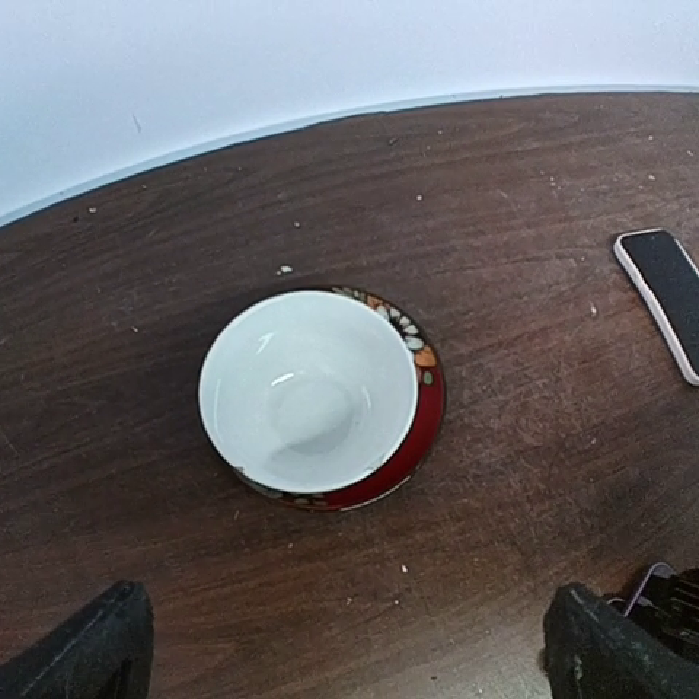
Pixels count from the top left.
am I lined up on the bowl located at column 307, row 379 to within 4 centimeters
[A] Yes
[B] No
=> [B] No
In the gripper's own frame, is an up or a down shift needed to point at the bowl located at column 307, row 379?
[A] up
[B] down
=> [B] down
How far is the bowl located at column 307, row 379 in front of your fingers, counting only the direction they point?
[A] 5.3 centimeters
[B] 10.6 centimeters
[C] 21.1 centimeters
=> [C] 21.1 centimeters
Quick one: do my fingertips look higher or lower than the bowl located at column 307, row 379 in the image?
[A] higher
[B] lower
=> [B] lower
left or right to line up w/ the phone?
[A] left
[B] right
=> [B] right
